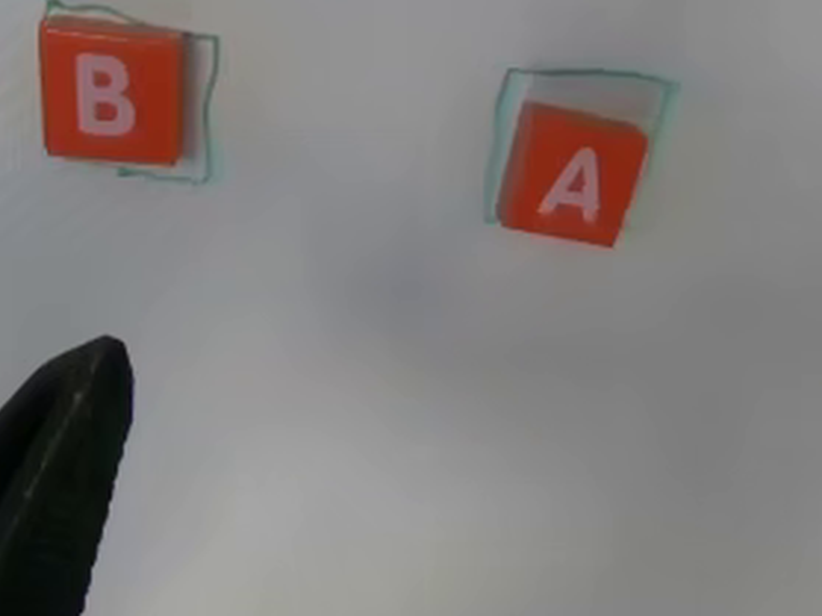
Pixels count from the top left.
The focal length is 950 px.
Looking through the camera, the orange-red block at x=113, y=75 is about 8.4 in away.
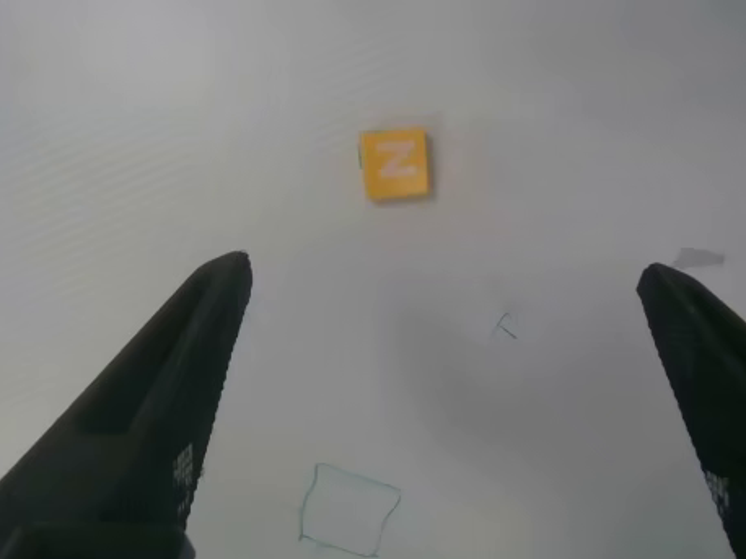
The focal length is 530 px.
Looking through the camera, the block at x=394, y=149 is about 9.4 in away.
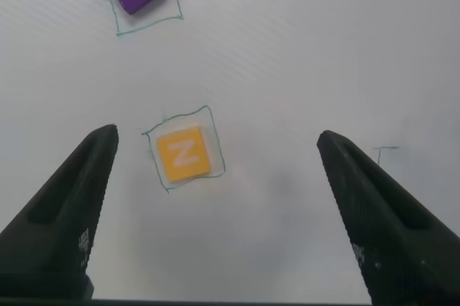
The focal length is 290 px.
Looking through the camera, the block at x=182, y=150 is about 7.8 in away.
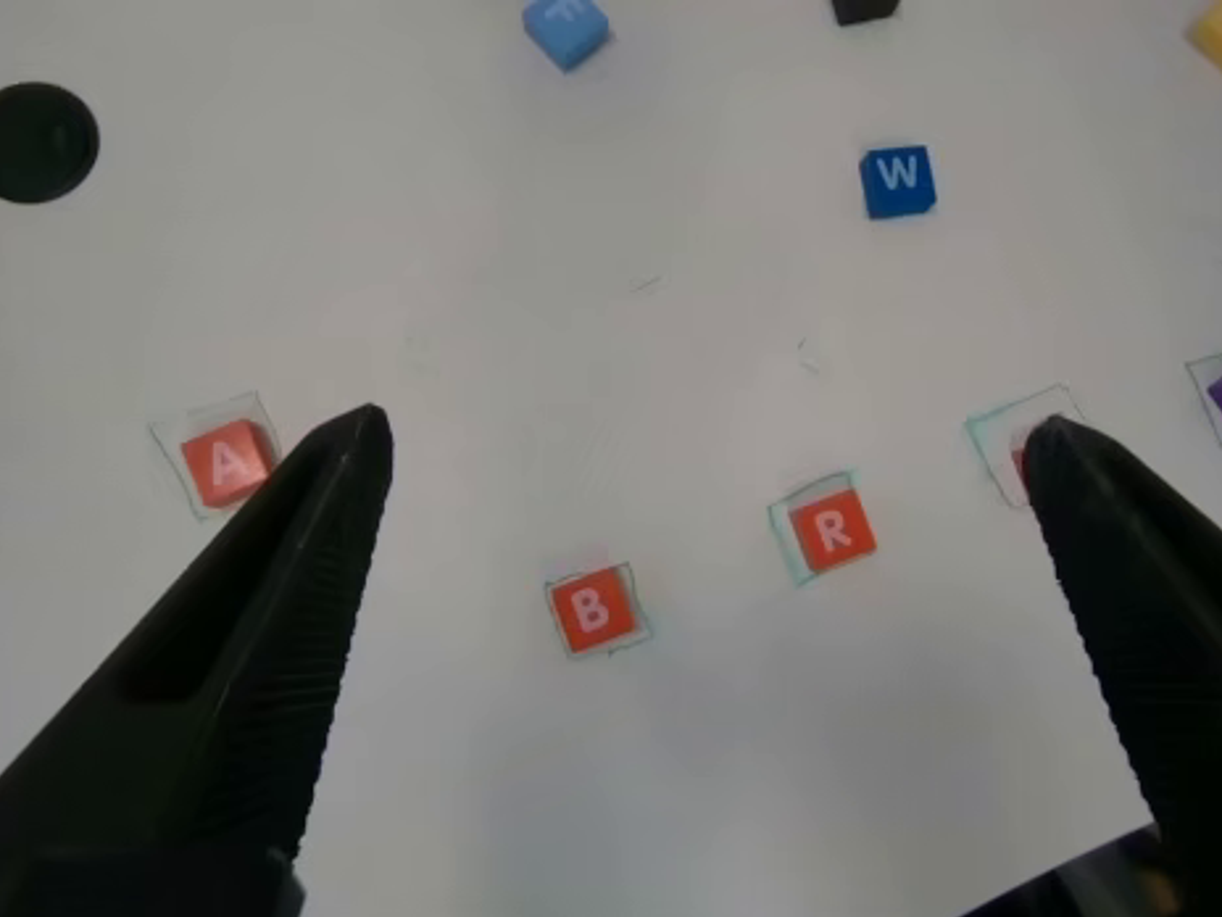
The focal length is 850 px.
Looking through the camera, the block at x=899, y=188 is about 16.0 in away.
